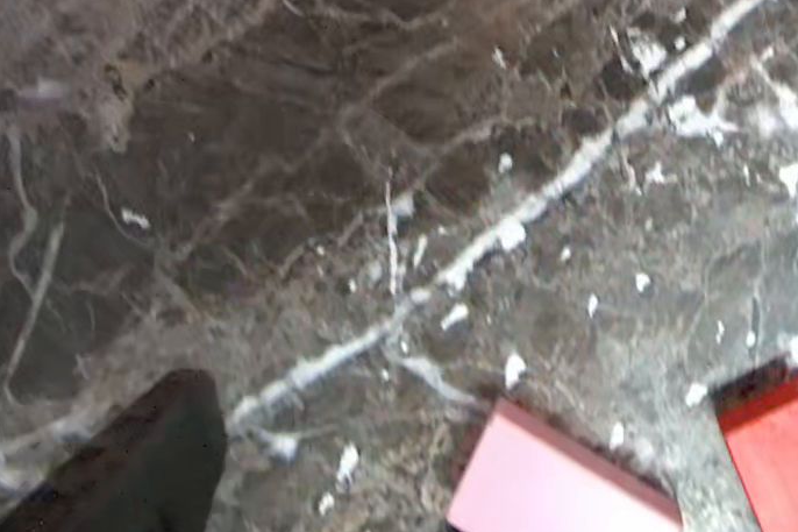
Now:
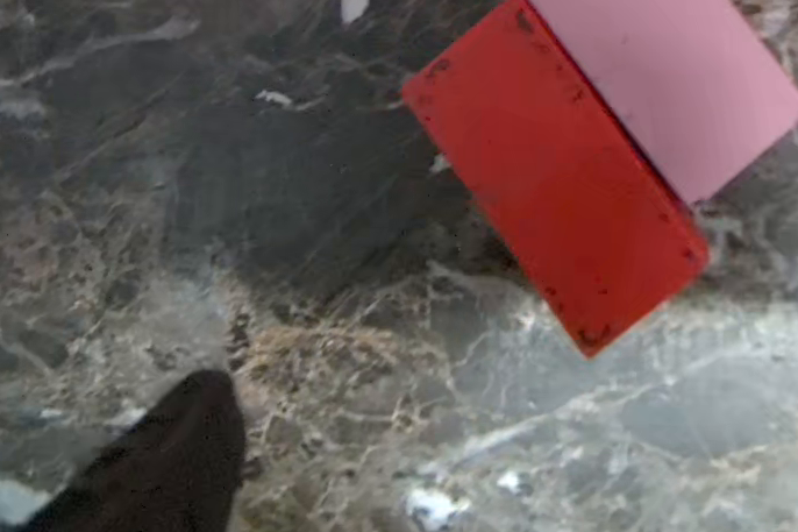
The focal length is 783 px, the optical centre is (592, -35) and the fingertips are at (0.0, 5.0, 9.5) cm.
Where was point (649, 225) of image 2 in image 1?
out of view
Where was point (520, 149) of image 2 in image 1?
out of view
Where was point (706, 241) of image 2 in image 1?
out of view
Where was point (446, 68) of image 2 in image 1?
out of view
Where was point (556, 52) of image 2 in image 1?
out of view
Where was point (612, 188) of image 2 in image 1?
out of view
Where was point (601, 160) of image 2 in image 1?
out of view
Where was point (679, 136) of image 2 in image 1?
out of view
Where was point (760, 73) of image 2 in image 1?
[644, 520]
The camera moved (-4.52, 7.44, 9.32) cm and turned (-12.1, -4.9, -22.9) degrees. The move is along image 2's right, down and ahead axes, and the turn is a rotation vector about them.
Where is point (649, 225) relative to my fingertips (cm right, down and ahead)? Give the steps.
In image 1: out of view, so can't triangulate
Depth by eye ≈ 14.6 cm
Right of the camera ≈ 1.1 cm
Down from the camera ≈ 4.5 cm
From the fingertips = (right, down, depth) − fingertips = (1.1, 4.5, 14.6) − (0.0, 5.0, 9.5) = (1.1, -0.5, 5.1) cm
Between the fingers? no
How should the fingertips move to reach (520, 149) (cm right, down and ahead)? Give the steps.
In image 1: out of view, so can't triangulate
Depth by eye ≈ 14.8 cm
Right of the camera ≈ -1.4 cm
Down from the camera ≈ 3.3 cm
From the fingertips = (right, down, depth) − fingertips = (-1.4, 3.3, 14.8) − (0.0, 5.0, 9.5) = (-1.4, -1.7, 5.3) cm
Between the fingers? no
